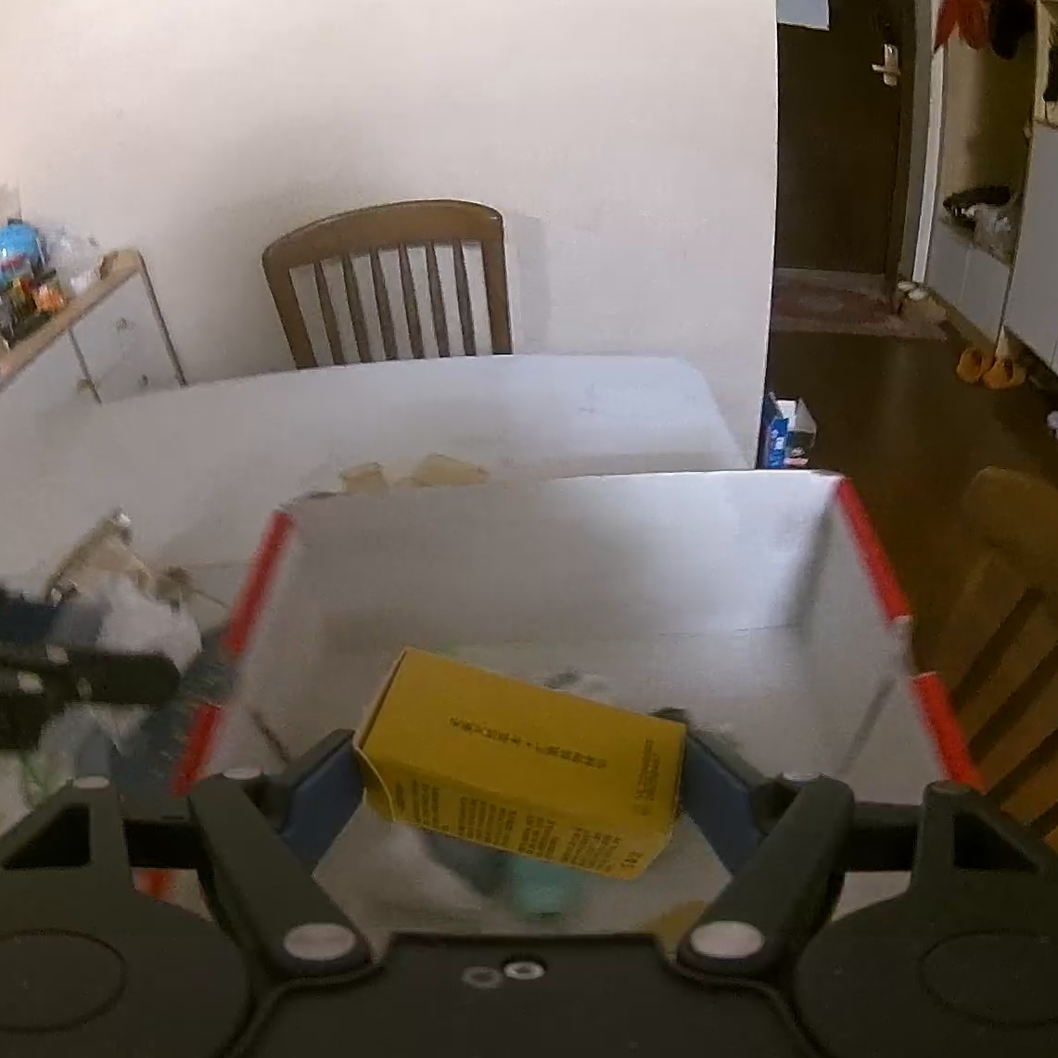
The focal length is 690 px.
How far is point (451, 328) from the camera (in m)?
1.283
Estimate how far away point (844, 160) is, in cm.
223.4
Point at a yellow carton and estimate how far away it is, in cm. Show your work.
Position in the image: (502, 762)
Opposite edges: (365, 723), (675, 811)
Size in pixels = √((675 - 365)² + (811 - 723)²) = 322 px
Physical size ≈ 6.3 cm
Distance from the camera = focal length × physical size / size in pixels = 690 × 6.3 / 322 = 13.5 cm
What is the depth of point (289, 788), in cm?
10.4
